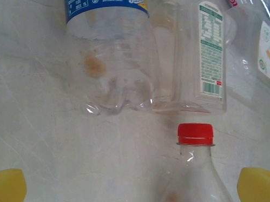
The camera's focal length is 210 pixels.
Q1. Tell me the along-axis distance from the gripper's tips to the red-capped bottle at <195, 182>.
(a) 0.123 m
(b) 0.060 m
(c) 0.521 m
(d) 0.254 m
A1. b

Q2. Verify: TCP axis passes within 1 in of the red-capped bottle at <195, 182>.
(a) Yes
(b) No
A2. b

